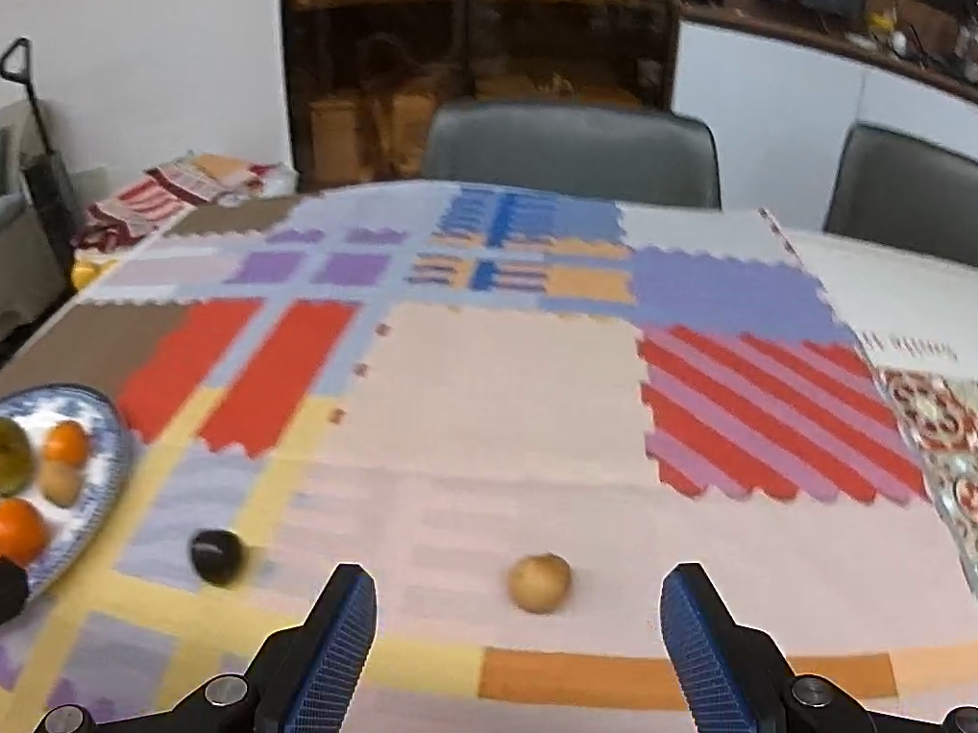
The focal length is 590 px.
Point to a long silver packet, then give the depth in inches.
No long silver packet in view, so I can't say.
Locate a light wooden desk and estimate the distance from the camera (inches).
I can't find the light wooden desk in this picture.
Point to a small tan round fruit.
<541, 583>
